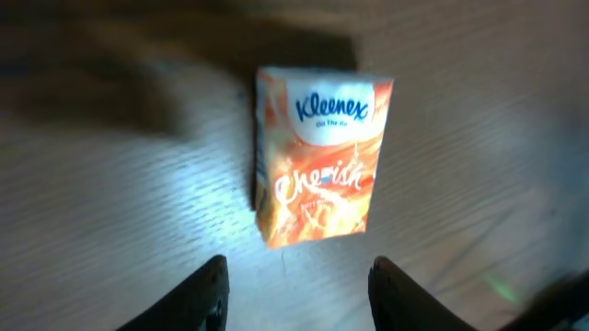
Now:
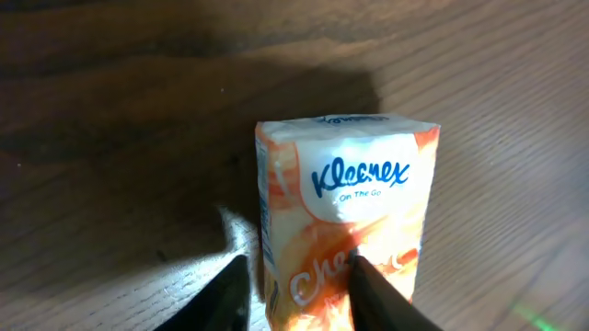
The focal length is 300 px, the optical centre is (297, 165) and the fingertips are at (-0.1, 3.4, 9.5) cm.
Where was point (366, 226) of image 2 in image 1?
[336, 152]
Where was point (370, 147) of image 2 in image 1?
[339, 88]
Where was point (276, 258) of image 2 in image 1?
[266, 167]
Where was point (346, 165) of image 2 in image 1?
[320, 99]
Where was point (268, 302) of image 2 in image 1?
[258, 208]
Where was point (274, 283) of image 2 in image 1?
[263, 191]
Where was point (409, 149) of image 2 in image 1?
[367, 93]
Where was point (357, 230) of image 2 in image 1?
[329, 153]
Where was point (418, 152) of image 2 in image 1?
[374, 96]
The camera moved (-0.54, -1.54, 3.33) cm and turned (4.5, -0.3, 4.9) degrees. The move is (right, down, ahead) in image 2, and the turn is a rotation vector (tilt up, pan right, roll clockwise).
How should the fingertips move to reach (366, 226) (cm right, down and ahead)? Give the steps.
In image 1: (336, 152)
Lens distortion: small
Corrected for the turn = (336, 152) rotated by (-4.5, 0.3, -4.9) degrees = (337, 172)
Parallax in y = 172 - 226 = -54 px
Pixels from centre = 172 - 165 = 7 px
Depth = (focal length * move down - pixels from centre * move ahead) / parallax = (300 * (-1.54) - 7 * 3.33) / (-54) = (-462 - 23.31) / (-54) = -485.31 / (-54) = 9.0 cm
Right of the camera = (x - centre x) * depth / focal length = (366 - 297) * 9.0 / 300 = 2.1 cm
Down from the camera = (y - centre y) * depth / focal length = (226 - 165) * 9.0 / 300 = 1.8 cm
From the fingertips = (right, down, depth) - fingertips = (2.1, 1.8, 9.0) - (-0.1, 3.4, 9.5) = (2.2, -1.6, -0.5) cm
Between the fingers? maybe
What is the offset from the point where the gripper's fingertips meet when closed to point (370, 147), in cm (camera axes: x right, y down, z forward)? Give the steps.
In image 1: (339, 88)
Lens distortion: small
Corrected for the turn = (339, 88) rotated by (-4.5, 0.3, -4.9) degrees = (334, 109)
Parallax in y = 109 - 147 = -38 px
Pixels from centre = 109 - 165 = -56 px
Depth = (focal length * move down - pixels from centre * move ahead) / parallax = (300 * (-1.54) - (-56) * 3.33) / (-38) = (-462 - (-186.48)) / (-38) = -275.52 / (-38) = 7.3 cm
Right of the camera = (x - centre x) * depth / focal length = (370 - 297) * 7.3 / 300 = 1.8 cm
Down from the camera = (y - centre y) * depth / focal length = (147 - 165) * 7.3 / 300 = -0.4 cm
From the fingertips = (right, down, depth) - fingertips = (1.8, -0.4, 7.3) - (-0.1, 3.4, 9.5) = (1.9, -3.8, -2.2) cm
Between the fingers? no
